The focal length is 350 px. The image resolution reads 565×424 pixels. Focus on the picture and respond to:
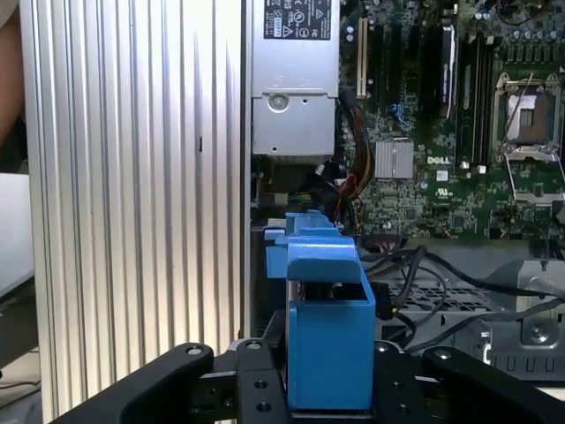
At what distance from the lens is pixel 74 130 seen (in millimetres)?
431

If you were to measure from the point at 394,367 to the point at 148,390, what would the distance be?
0.067 meters

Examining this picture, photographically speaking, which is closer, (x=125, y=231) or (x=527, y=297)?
(x=527, y=297)

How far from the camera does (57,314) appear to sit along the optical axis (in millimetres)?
443

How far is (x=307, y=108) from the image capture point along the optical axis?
265 millimetres

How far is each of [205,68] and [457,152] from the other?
318 mm

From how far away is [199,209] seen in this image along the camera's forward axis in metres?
0.436

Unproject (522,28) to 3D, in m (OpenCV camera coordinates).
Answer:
(0.273, -0.214, 0.393)

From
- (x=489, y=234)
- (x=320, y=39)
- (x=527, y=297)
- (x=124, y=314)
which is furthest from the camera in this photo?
(x=124, y=314)

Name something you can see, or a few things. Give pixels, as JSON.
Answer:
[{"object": "grey sheet-metal cage", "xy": [493, 309]}]

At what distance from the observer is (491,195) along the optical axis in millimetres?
413

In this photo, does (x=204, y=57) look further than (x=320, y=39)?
Yes

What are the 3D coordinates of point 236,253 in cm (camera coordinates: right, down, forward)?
(-5.7, 4.6, 44.1)

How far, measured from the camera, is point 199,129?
0.431 meters

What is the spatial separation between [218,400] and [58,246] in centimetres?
42.8

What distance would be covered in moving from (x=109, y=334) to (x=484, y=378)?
45.9 centimetres

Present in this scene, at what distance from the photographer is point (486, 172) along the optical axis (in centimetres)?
39.6

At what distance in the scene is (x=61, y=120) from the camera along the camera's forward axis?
428 millimetres
